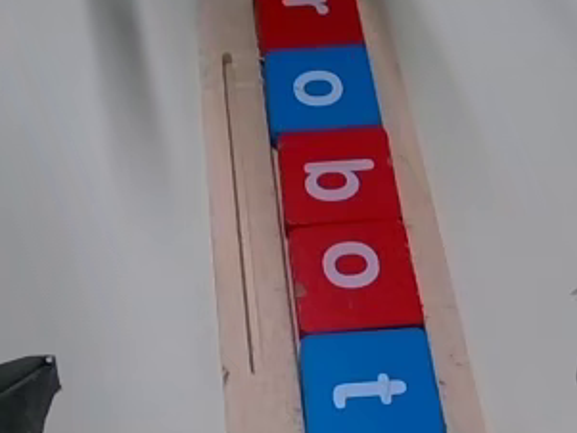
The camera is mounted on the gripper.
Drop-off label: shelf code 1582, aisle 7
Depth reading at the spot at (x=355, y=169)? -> around 0.214 metres
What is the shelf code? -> The shelf code is 1582.
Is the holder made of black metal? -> No, it's light wood.
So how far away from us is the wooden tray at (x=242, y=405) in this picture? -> around 0.186 metres
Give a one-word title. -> Letters
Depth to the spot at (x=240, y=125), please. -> around 0.227 metres
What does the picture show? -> Red and blue letter tiles sit in a row in a light wooden holder on a pale surface.
